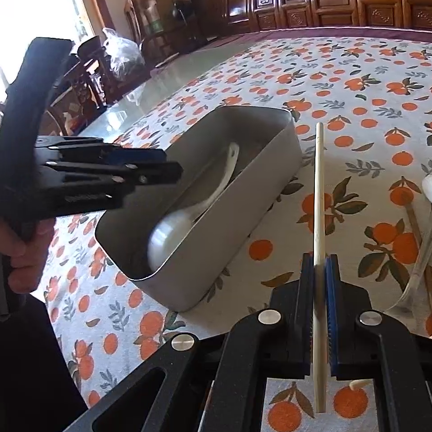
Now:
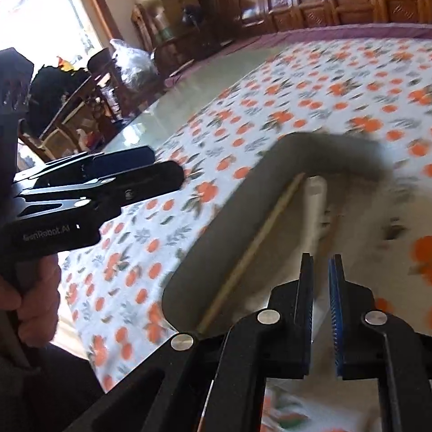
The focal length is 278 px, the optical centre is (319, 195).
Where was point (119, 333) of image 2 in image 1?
[70, 272]
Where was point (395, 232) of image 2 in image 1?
[293, 189]
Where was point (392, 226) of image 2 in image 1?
[291, 184]
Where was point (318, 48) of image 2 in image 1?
[283, 44]
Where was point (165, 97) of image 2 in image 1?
[144, 84]
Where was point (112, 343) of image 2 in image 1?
[63, 281]
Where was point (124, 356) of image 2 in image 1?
[70, 290]
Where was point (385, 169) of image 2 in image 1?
[292, 136]
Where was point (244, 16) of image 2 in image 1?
[231, 13]
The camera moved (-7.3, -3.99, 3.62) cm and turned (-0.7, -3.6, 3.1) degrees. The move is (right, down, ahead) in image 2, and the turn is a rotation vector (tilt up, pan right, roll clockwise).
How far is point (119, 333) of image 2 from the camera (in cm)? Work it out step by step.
In image 1: (70, 272)
Lens distortion: too large to triangulate
Depth ~ 21.4 cm
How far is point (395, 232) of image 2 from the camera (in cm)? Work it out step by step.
In image 1: (293, 189)
Lens distortion: small
Without the rotation = (293, 189) rotated by (0.7, 3.6, -3.1) degrees = (310, 187)
Disparity in x = 310 - 395 = -85 px
Pixels from centre = 310 - 319 = -9 px
Depth = (focal length * move right - pixels from centre * move ahead) / disparity = (278 * (-7.3) - (-9) * 3.62) / (-85) = (-2029.4 - (-32.58)) / (-85) = -1996.82 / (-85) = 23.5 cm
